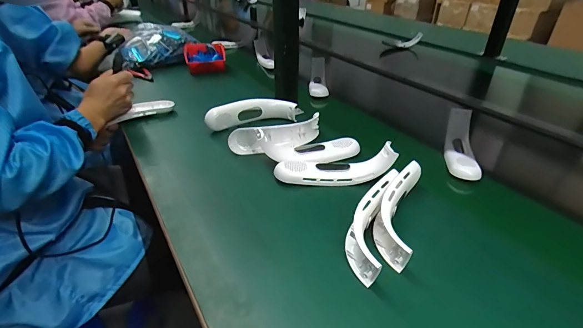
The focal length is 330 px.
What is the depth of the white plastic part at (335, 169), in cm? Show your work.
Edges: (276, 178), (398, 155)
True size ≈ 21.0 cm
Size in the image = sqrt((398 - 276)^2 + (178 - 155)^2) = 124 px
Distance from the camera = focal length * true size / size in the image = 330 * 21.0 / 124 = 55.9 cm
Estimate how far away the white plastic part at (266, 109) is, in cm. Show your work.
Edges: (204, 121), (300, 109)
True size ≈ 21.6 cm
Size in the image = sqrt((300 - 204)^2 + (121 - 109)^2) = 97 px
Distance from the camera = focal length * true size / size in the image = 330 * 21.6 / 97 = 73.5 cm
